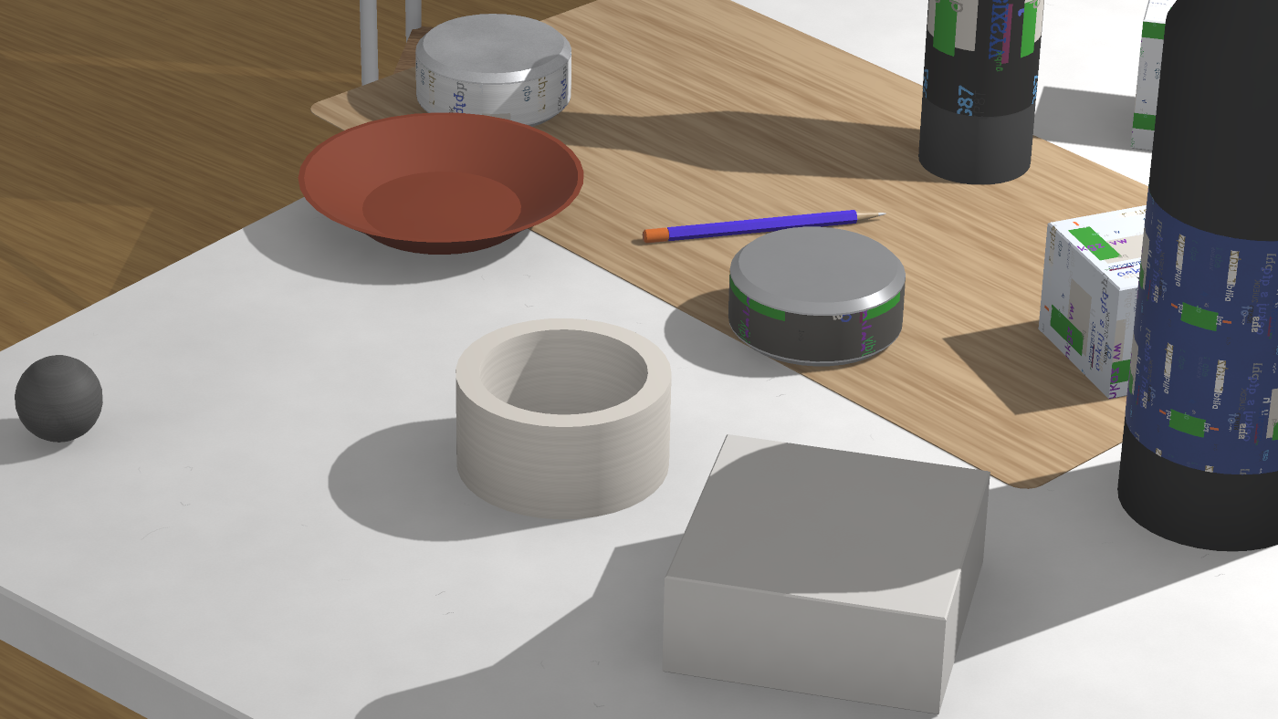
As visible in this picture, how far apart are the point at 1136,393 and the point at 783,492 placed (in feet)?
0.559

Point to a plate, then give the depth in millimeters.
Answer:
(441, 181), 1799 millimeters

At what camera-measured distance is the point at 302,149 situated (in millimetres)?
3882

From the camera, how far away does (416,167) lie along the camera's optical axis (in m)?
1.808

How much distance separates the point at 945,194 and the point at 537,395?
31.4 centimetres

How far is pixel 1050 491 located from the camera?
1554 mm

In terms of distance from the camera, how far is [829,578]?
55.24 inches

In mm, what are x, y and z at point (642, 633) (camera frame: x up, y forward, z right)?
(-116, 1451, 1)

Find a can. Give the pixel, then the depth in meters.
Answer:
(816,296), 1.634 meters

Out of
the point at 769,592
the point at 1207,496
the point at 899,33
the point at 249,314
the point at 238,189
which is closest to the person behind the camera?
the point at 769,592

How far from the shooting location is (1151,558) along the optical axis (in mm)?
1507

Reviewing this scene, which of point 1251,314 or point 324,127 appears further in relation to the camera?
point 324,127

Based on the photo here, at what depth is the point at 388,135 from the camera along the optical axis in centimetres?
181.3

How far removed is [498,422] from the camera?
59.52 inches

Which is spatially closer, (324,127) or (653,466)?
(653,466)

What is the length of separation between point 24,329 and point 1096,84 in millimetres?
1825

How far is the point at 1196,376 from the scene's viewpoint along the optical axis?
58.10 inches

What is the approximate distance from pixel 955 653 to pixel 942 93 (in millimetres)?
448

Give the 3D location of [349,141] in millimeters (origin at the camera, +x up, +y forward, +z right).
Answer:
(114, 1801, -152)
